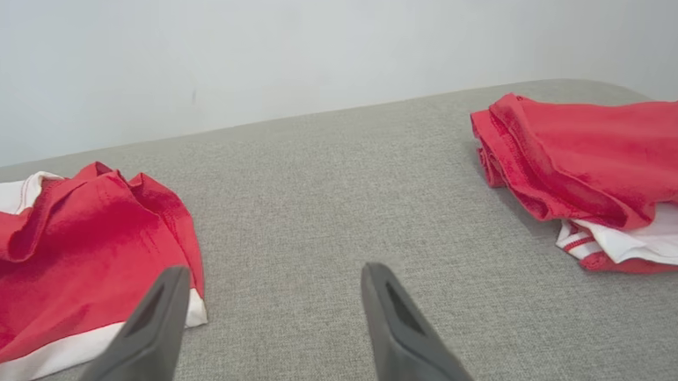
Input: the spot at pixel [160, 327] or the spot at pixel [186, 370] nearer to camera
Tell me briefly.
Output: The spot at pixel [160, 327].
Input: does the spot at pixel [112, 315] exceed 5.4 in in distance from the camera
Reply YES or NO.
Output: YES
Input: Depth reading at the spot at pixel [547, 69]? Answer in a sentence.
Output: Its depth is about 26.5 in.
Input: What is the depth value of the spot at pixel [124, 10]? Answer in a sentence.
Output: It's 22.4 in away.
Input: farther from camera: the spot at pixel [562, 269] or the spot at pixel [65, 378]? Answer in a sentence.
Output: The spot at pixel [562, 269] is the farther one.
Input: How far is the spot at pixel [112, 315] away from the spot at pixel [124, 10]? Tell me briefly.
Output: roughly 19.5 in
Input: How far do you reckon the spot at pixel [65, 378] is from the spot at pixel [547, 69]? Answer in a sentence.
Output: It comes to 27.5 in.
